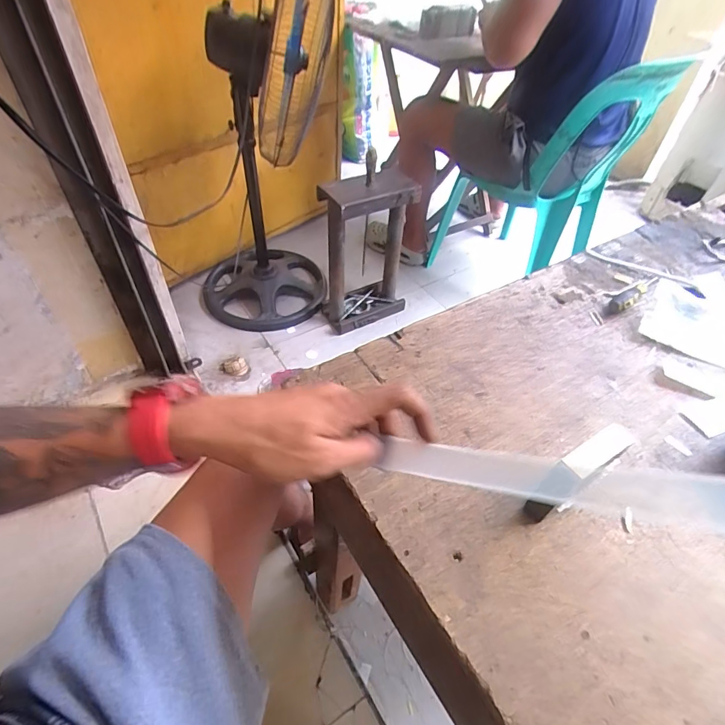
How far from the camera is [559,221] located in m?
1.333

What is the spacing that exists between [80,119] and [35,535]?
742 mm

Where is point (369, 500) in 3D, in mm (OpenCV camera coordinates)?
(6, 116, 369)

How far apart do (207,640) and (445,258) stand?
157.7 centimetres

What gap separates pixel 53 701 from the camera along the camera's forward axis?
0.350m

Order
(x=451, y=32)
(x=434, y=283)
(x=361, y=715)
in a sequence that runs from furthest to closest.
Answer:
(x=434, y=283) → (x=451, y=32) → (x=361, y=715)

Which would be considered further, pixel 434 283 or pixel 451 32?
pixel 434 283

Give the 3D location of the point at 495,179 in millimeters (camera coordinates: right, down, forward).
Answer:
(399, -547, 1315)

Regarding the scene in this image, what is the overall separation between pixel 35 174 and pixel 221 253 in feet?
3.937

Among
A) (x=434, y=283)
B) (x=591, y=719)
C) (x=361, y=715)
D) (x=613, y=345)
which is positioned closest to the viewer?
(x=591, y=719)

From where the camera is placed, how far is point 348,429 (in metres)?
0.302

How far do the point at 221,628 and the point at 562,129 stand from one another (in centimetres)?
120.3

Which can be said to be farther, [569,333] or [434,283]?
[434,283]

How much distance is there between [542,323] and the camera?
20.85 inches

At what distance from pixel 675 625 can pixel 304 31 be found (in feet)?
3.518

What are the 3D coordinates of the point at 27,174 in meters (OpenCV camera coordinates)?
(-0.554, -0.310, 0.727)

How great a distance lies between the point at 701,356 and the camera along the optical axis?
0.507 m

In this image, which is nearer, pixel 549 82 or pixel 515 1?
pixel 515 1

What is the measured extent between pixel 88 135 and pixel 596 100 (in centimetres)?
102.8

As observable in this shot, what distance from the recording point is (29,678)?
0.362 meters

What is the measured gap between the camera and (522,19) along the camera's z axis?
95.8 cm

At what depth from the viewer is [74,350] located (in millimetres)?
956

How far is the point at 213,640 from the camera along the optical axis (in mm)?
409
